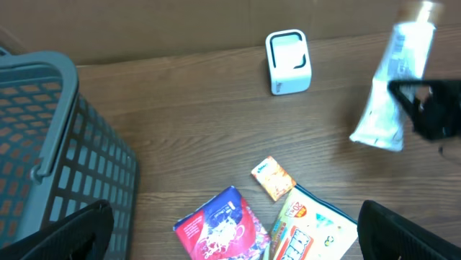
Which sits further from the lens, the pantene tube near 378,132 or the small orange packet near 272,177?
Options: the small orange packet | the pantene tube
the small orange packet
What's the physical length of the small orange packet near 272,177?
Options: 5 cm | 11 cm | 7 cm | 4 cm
7 cm
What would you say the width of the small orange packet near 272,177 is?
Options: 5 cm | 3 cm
5 cm
